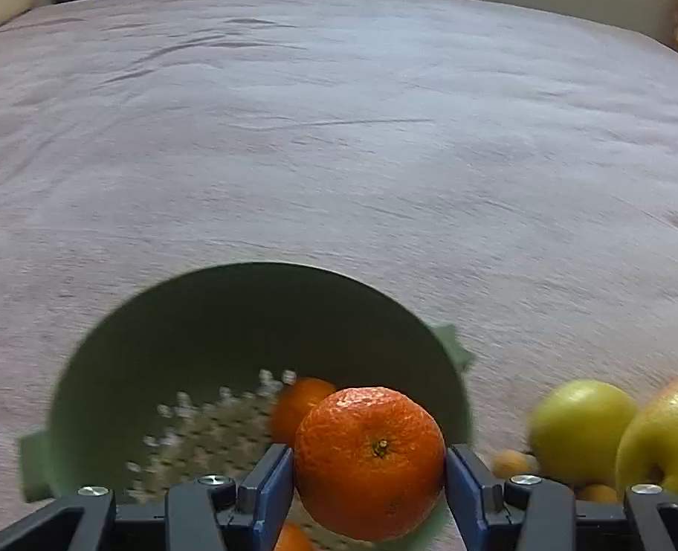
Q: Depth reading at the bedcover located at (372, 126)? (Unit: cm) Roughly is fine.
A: 66 centimetres
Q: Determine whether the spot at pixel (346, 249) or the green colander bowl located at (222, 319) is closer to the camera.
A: the green colander bowl located at (222, 319)
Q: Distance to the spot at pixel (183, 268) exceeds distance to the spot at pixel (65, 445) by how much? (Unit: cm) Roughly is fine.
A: 21 centimetres
